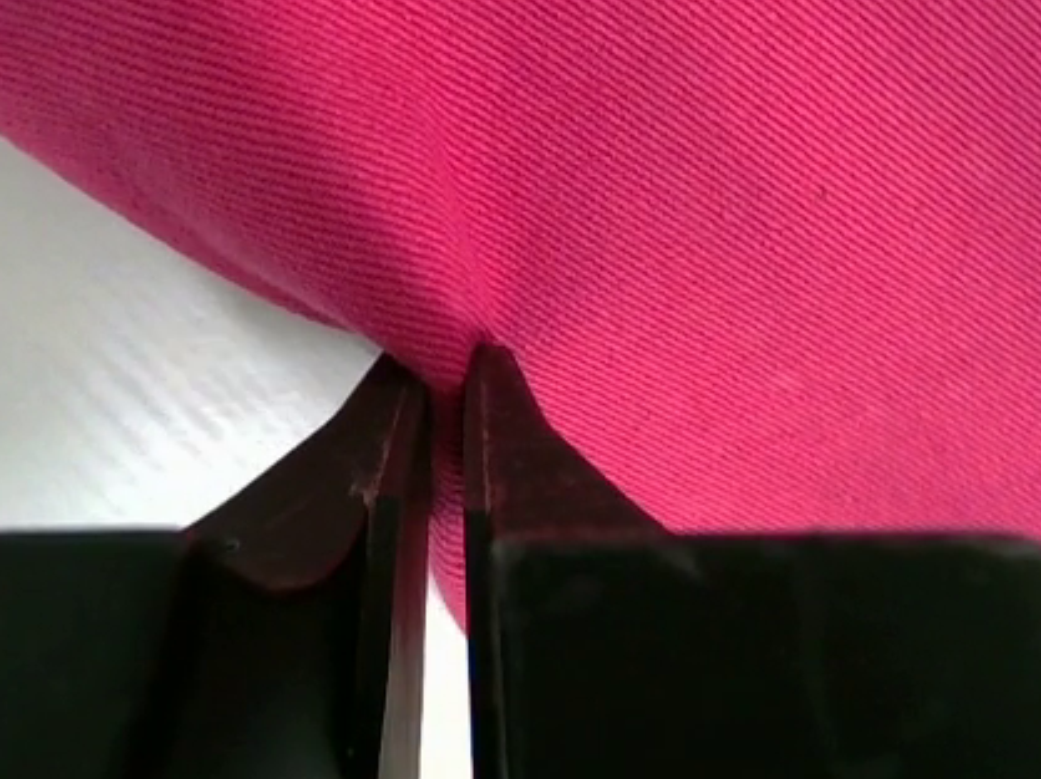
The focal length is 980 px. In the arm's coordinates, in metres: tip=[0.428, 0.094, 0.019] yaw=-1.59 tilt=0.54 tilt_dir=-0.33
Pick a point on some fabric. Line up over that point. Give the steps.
Fabric: at (735, 18)
Where the gripper would land: (450, 348)
Offset right in the image ≈ 0.043 m
Offset up in the image ≈ 0.050 m
Image right, in the arm's axes = (cos(yaw), sin(yaw)) = (cos(-1.59), sin(-1.59)) = (-0.019, -1.000)
Image up, in the arm's axes = (-sin(yaw), cos(yaw)) = (1.000, -0.019)
Move = offset right × image right + offset up × image up = 0.043 × (-0.019, -1.000) + 0.050 × (1.000, -0.019) = (0.049, -0.044) m
New position = tip + move = (0.428, 0.094) + (0.049, -0.044) = (0.477, 0.050) m
Length of the move = √(0.049² + (-0.044)²) = 0.066 m
Lined up before the move (within 0.02 m)? 0.066 ≥ 0.02, so no
